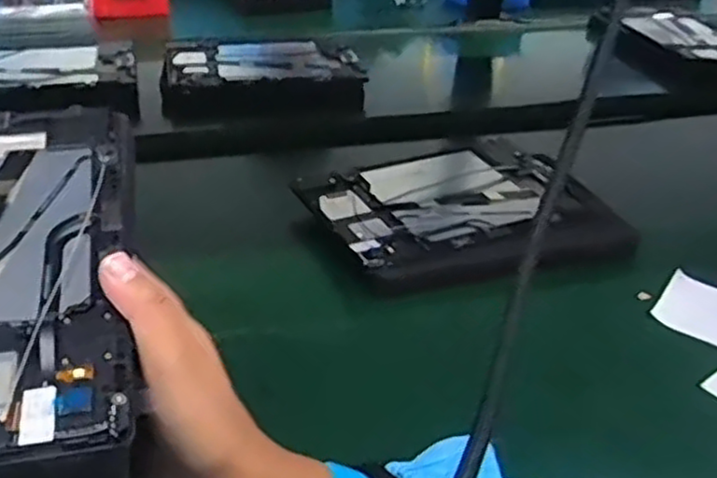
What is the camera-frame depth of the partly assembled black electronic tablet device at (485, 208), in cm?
63.1
